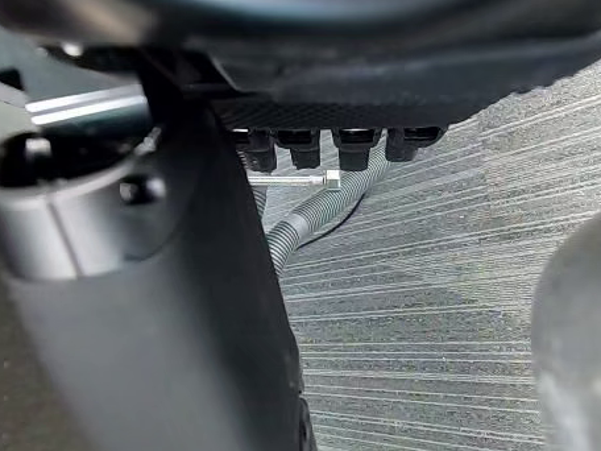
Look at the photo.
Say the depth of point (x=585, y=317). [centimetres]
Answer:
13.6 centimetres
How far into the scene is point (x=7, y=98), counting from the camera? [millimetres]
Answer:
166 millimetres
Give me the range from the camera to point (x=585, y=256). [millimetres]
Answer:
157 millimetres
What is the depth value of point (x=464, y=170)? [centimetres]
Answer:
69.7 centimetres
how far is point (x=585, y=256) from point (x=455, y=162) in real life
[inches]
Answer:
23.2 inches
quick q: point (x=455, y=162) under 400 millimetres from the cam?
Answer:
No
